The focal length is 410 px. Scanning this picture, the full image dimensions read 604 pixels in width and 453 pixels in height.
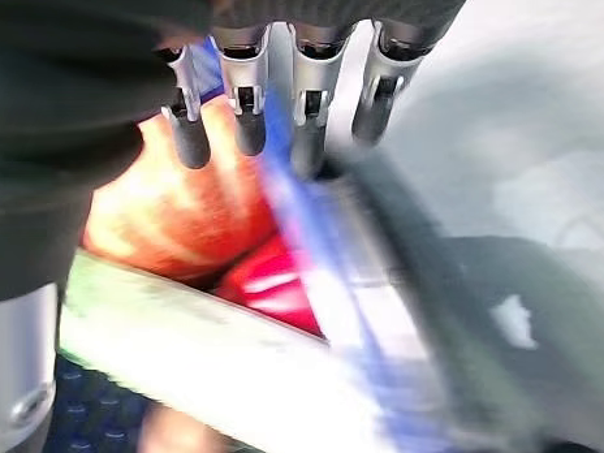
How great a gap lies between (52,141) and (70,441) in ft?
1.135

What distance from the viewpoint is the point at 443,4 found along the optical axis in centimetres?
9.2

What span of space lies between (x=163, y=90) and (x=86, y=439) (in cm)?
35.6

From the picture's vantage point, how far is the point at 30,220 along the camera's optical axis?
62 millimetres

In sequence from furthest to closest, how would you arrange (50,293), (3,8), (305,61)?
(305,61)
(50,293)
(3,8)

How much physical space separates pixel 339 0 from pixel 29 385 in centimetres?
9.3

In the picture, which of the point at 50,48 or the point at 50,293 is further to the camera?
the point at 50,293

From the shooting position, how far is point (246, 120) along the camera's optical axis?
0.160 meters

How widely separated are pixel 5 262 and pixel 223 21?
6.1cm

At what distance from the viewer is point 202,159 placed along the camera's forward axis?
159mm

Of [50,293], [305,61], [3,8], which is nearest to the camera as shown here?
[3,8]

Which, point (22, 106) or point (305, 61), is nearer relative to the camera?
point (22, 106)

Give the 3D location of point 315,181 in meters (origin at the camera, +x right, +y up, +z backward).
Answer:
(0.007, 0.024, -0.218)

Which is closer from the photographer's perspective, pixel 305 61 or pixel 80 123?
pixel 80 123

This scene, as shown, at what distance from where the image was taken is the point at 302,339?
282 millimetres

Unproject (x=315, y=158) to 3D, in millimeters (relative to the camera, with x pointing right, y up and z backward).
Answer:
(6, 30, -185)

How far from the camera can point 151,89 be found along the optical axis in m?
0.064

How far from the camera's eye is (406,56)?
0.435 feet

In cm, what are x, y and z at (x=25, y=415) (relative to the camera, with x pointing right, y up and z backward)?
(-5.3, -3.6, -7.4)

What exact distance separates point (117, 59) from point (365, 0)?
0.165 ft

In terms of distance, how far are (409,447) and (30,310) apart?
183 millimetres

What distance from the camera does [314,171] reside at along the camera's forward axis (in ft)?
0.657

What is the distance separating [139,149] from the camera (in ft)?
0.234
